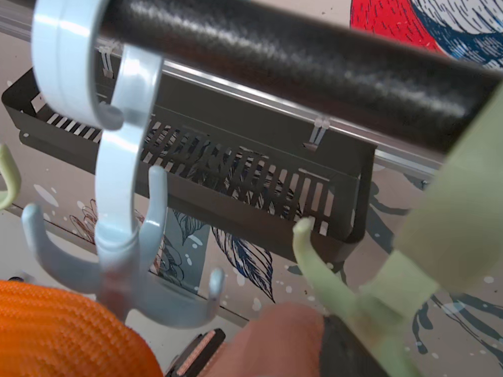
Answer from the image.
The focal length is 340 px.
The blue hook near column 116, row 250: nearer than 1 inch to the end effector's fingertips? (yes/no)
no
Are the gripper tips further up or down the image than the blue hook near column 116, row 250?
down
